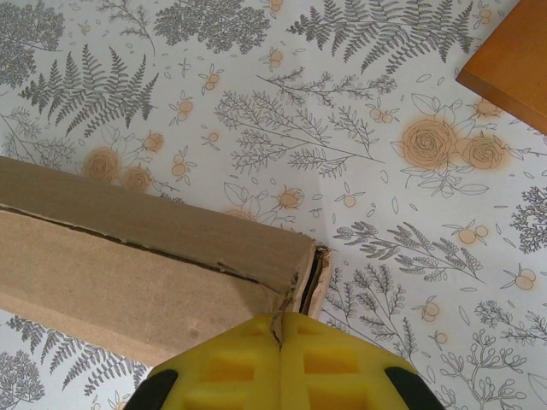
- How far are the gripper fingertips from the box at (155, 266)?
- The fingertips are 4.8 cm from the box at (155, 266).
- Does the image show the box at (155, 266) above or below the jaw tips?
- The box at (155, 266) appears above the jaw tips in the image.
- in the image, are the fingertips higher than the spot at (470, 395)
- Yes.
